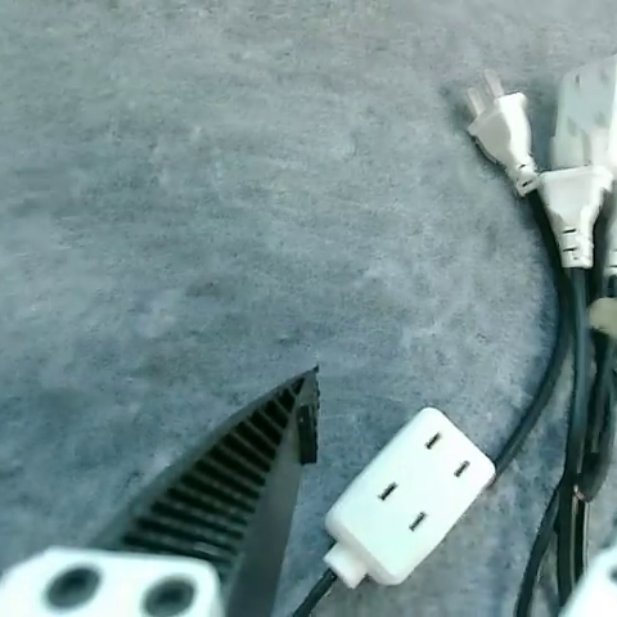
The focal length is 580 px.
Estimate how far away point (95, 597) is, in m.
0.071
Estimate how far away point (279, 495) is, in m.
0.107
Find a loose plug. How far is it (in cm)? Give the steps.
Position in the image: (503, 122)
Edge pixels: (474, 138), (530, 129)
Size in the image = √((530 - 474)² + (138 - 129)²) = 57 px
Actual size ≈ 2.2 cm
Depth = focal length × actual size / size in the image = 580 × 2.2 / 57 = 22.4 cm
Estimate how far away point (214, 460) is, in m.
0.101
